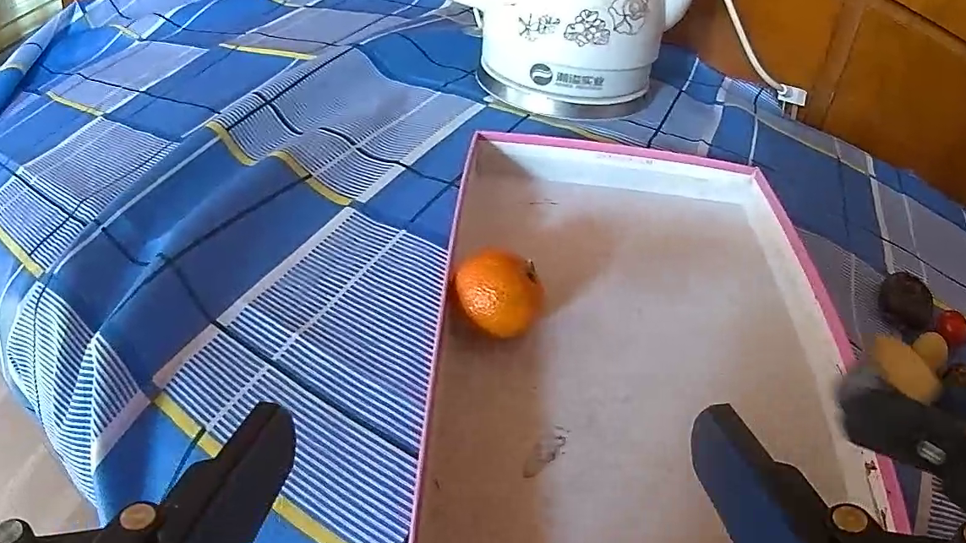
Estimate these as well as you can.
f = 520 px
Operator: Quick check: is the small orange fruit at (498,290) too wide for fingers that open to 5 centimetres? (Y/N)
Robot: N
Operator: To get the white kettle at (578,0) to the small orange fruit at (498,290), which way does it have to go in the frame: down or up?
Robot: down
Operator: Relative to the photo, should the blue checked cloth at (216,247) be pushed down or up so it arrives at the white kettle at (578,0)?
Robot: up
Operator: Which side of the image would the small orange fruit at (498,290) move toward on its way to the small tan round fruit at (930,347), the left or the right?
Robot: right
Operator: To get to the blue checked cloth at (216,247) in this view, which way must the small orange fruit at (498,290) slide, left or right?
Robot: left
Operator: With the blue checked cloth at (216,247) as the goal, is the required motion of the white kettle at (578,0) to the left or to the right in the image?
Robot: left
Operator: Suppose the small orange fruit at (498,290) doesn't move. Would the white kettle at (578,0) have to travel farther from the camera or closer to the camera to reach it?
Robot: closer
